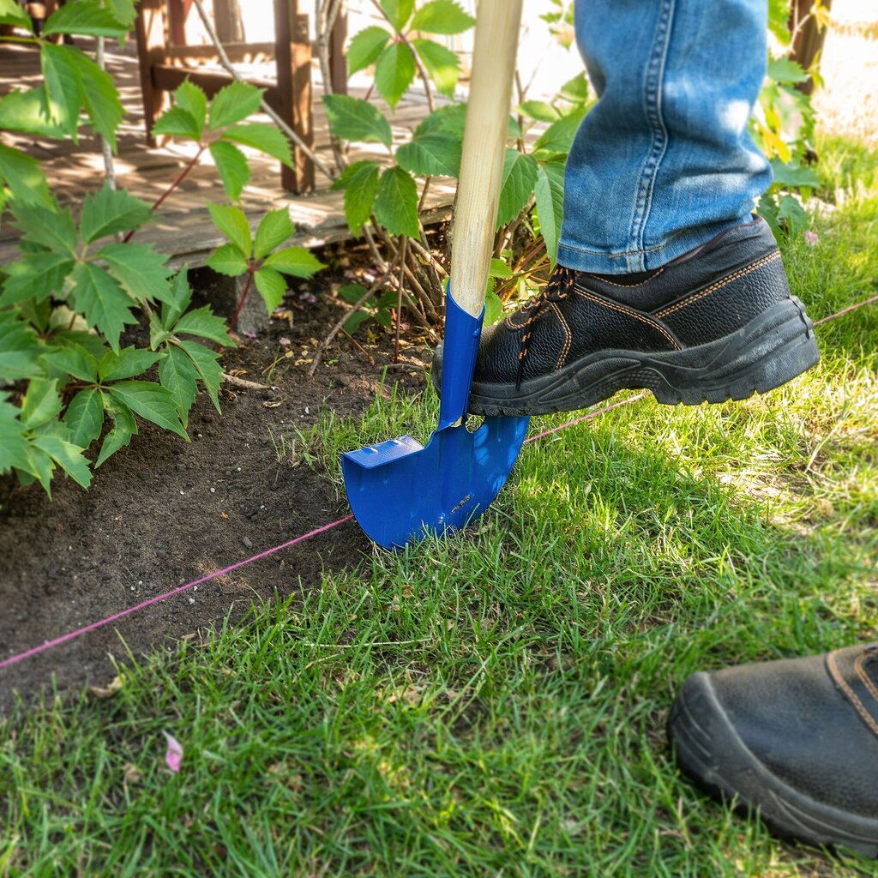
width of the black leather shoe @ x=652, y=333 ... 10 centimeters
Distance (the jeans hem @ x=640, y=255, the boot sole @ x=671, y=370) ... 10 centimeters
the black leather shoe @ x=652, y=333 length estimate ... 28 centimeters
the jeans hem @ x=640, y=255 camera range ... 98 centimeters
